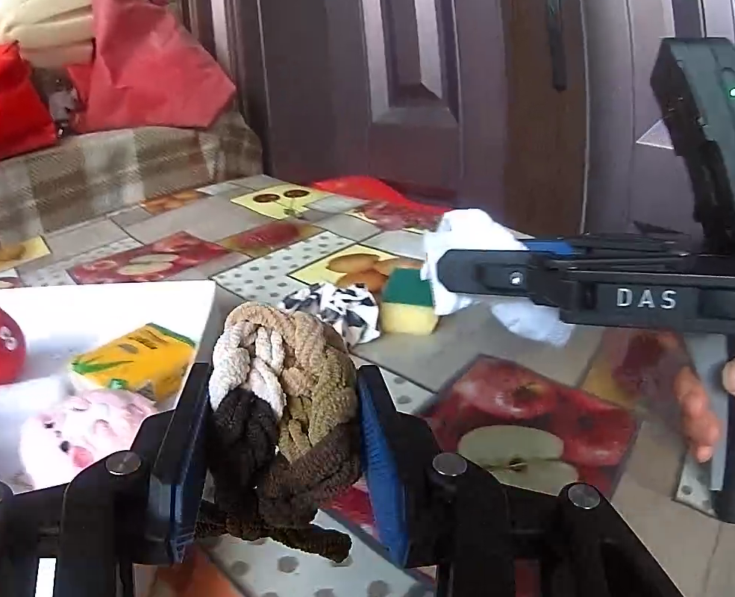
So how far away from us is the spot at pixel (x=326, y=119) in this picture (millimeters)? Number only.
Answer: 965
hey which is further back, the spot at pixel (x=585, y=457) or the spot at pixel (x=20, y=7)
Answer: spot at pixel (x=20, y=7)
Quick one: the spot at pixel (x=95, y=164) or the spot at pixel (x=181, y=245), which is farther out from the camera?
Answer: spot at pixel (x=95, y=164)
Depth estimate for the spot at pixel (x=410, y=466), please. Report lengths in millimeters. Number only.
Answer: 83
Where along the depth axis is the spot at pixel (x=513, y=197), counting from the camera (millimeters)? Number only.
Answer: 618
